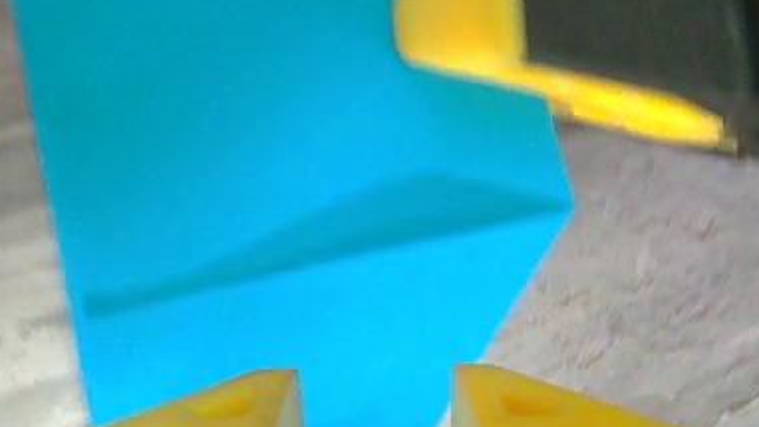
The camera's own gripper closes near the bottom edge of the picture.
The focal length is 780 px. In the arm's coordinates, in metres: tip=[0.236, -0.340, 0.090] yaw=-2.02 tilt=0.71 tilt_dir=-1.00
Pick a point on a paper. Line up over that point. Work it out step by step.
Paper: pixel (279, 195)
Going straight down, the gripper lands at: (241, 342)
Offset right in the picture ≈ 0.006 m
Offset up in the picture ≈ 0.027 m
Picture right, in the arm's axes = (cos(yaw), sin(yaw)) = (cos(-2.02), sin(-2.02)) = (-0.434, -0.901)
Picture up, in the arm's axes = (-sin(yaw), cos(yaw)) = (0.901, -0.434)
Move = offset right × picture right + offset up × picture up = 0.006 × (-0.434, -0.901) + 0.027 × (0.901, -0.434) = (0.022, -0.017) m
Target = tip + move = (0.236, -0.340) + (0.022, -0.017) = (0.258, -0.357) m
Distance to move = √(0.022² + (-0.017)²) = 0.028 m
Lined up before the move (within 0.02 m)? 0.028 ≥ 0.02, so no
